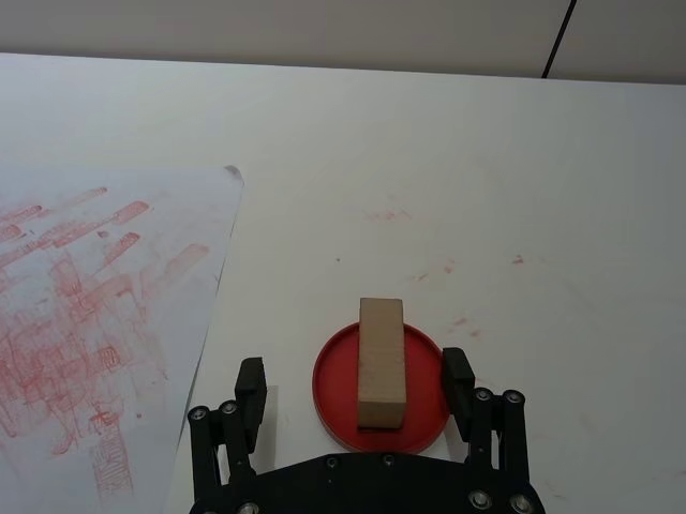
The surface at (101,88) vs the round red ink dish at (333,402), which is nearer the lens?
round red ink dish at (333,402)
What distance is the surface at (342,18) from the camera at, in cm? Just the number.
35.0
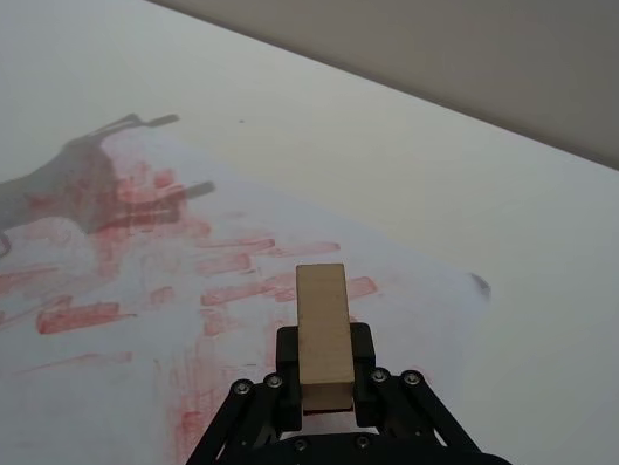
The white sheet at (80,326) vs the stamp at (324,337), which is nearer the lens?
stamp
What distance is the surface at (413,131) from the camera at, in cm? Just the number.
34.7
